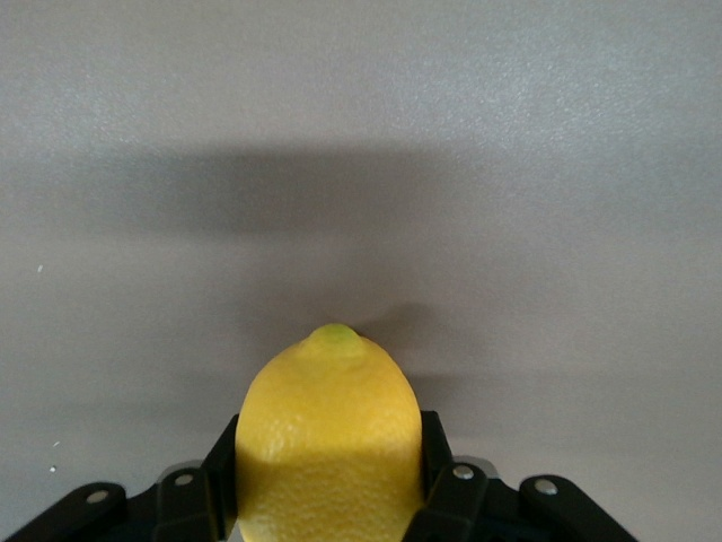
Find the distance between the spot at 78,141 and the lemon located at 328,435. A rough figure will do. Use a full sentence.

The Euclidean distance from the spot at 78,141 to the lemon located at 328,435 measures 0.14 m.

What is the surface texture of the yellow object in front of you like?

Dimpled and slightly bumpy

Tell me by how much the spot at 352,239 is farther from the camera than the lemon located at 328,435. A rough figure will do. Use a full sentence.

The range offset of the spot at 352,239 beyond the lemon located at 328,435 is 0.04 m.

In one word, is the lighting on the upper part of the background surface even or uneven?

Uneven

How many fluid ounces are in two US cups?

There are 16 US fluid ounces in two US cups.

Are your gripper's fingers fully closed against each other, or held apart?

Held apart, partly open

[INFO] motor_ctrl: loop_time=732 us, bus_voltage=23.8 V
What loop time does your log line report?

732 us

